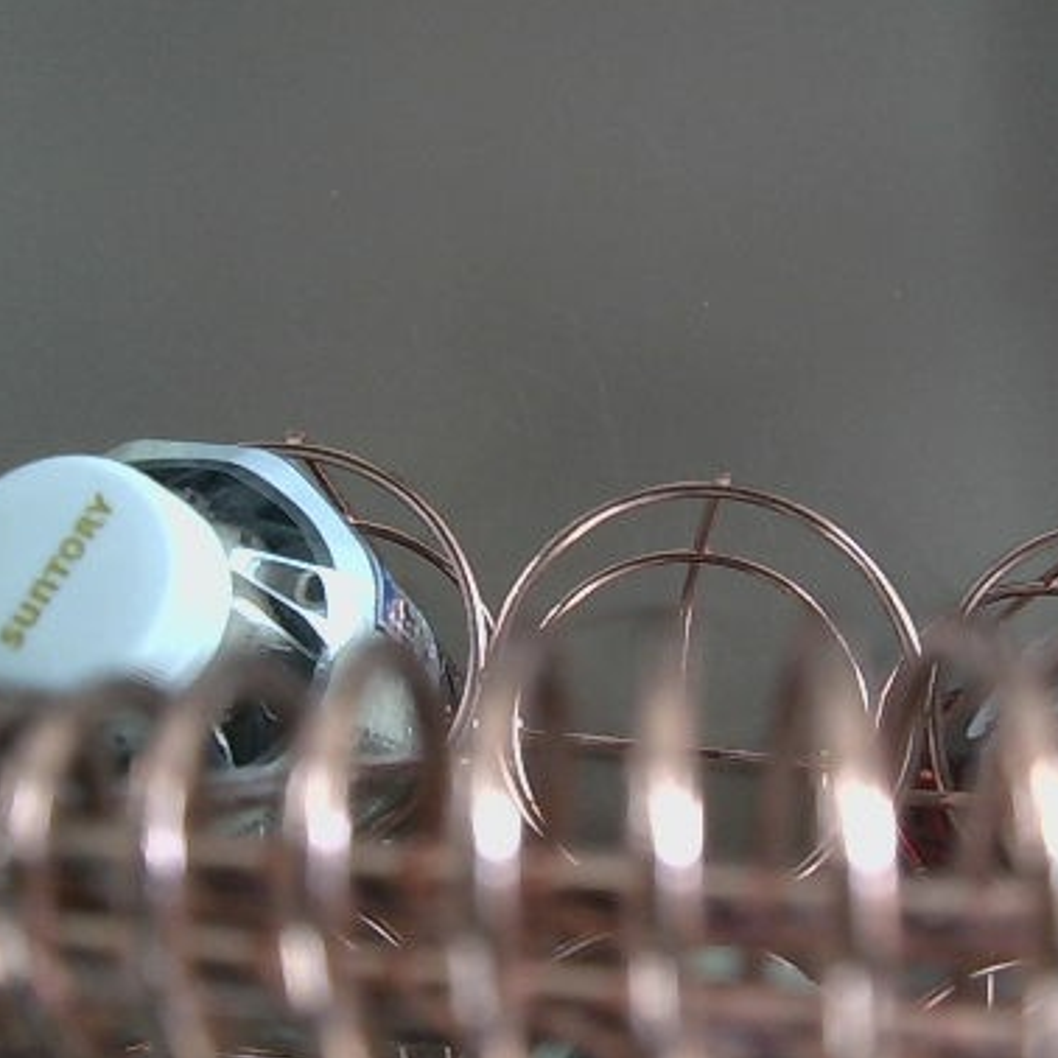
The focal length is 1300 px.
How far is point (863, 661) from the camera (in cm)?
37.4
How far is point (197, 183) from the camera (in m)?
0.41
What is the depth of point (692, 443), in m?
0.39
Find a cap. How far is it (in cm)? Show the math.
Location: (76, 580)
Edge pixels: (83, 457), (83, 684)
Size in pixels = 684 - 457 = 227 px
Real size: about 2.8 cm
Distance from the camera = focal length * real size / size in pixels = 1300 * 2.8 / 227 = 16.0 cm
